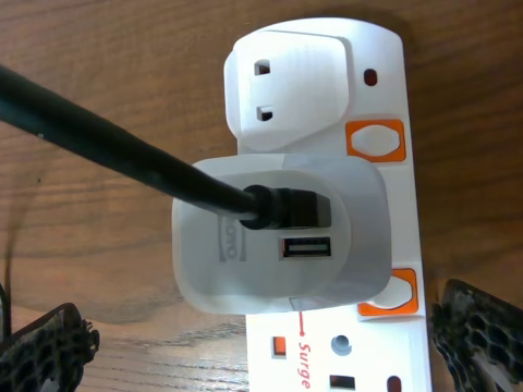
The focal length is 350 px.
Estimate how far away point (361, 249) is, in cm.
9.6
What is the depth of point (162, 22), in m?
0.184
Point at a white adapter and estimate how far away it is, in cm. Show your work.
Position in the image: (247, 271)
Opposite edges: (173, 237), (389, 228)
Apparent size = sqrt((389 - 173)**2 + (237 - 228)**2) = 216 px
Physical size ~ 6.5 cm
Distance from the camera = focal length * physical size / apparent size = 350 * 6.5 / 216 = 10.5 cm
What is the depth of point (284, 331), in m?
0.133
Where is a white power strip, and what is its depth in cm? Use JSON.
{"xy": [335, 348], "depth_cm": 12.8}
